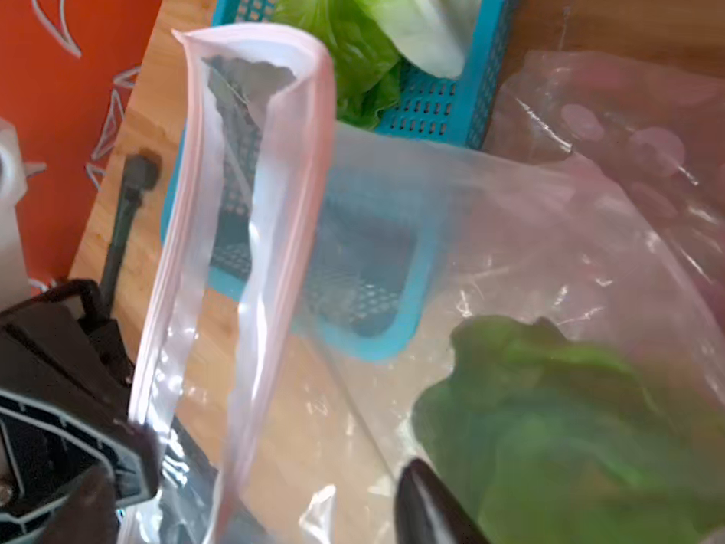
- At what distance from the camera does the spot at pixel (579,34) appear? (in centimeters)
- About 38.0 cm.
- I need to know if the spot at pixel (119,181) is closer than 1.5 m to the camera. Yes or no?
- Yes.
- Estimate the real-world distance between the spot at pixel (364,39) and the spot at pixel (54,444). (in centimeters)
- Close to 34.1 cm.
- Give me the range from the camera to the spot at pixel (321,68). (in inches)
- Estimated at 4.4 in.
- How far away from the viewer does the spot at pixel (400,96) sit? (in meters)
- I'd estimate 0.430 m.
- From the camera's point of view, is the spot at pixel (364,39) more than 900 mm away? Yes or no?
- No.
